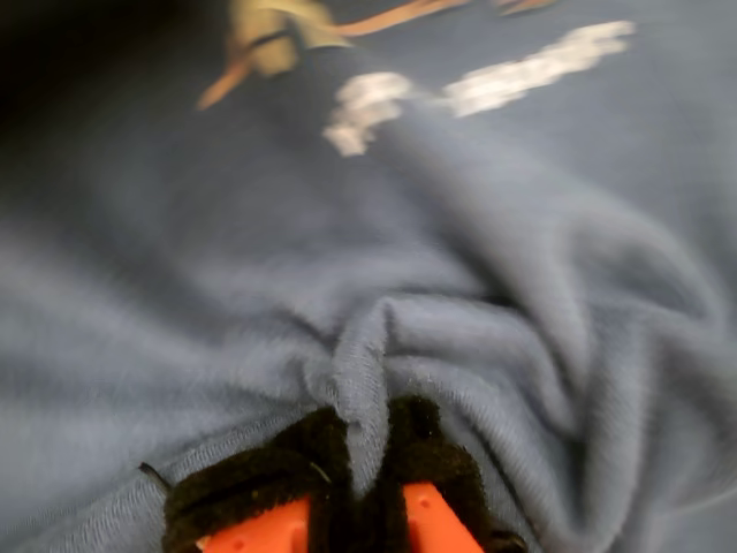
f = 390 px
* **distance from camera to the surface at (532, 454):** 8.1 centimetres.
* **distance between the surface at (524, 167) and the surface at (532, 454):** 6.0 centimetres.
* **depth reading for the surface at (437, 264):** 9.0 centimetres.
